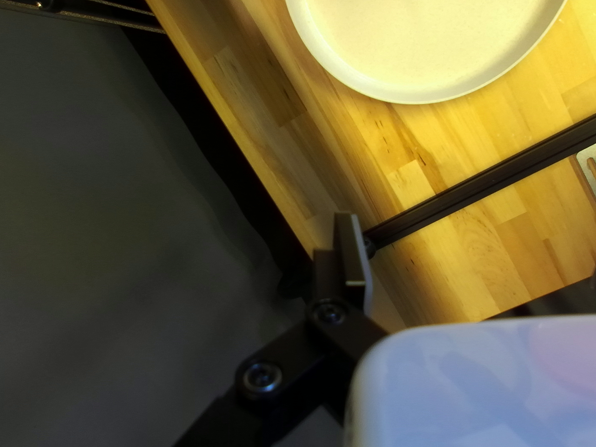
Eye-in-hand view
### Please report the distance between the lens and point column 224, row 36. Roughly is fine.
44 cm

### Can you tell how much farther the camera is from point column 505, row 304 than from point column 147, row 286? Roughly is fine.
7 cm

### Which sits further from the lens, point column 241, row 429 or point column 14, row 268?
point column 14, row 268

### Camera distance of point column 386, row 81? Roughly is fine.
43 cm

